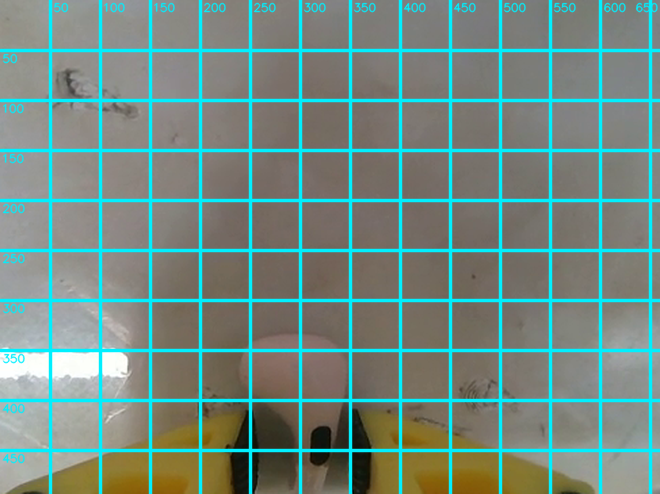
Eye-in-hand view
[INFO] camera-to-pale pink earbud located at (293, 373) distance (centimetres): 9
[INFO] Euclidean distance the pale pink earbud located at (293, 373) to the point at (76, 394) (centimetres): 4
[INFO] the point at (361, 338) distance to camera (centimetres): 9
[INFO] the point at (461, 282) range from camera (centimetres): 9
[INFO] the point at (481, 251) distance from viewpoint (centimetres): 9
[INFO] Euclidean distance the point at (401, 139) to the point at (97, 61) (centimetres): 5
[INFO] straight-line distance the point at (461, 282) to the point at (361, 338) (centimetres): 2
